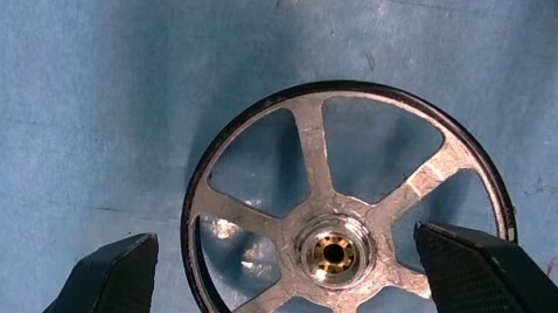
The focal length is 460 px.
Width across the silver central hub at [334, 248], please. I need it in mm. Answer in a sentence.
That'd be about 17 millimeters.
